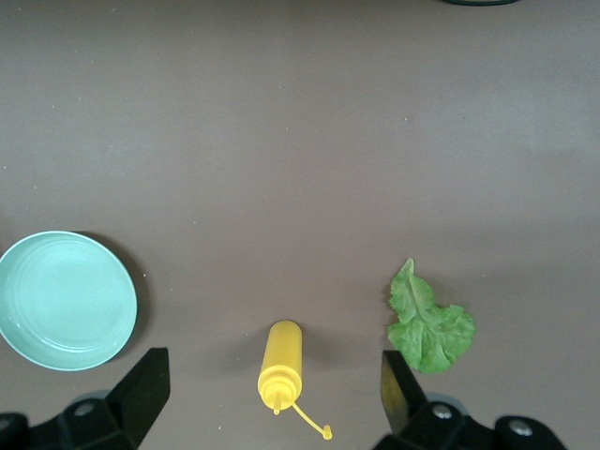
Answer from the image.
In a right-to-left scan of the image, is the leaf met before or after the midpoint?
[1] after [2] before
[2]
If I put my fingers on the left side of the leaf, from the camera's view, are they between the leaf and the yellow bottle seen at x=279, y=379?
[1] yes [2] no
[1]
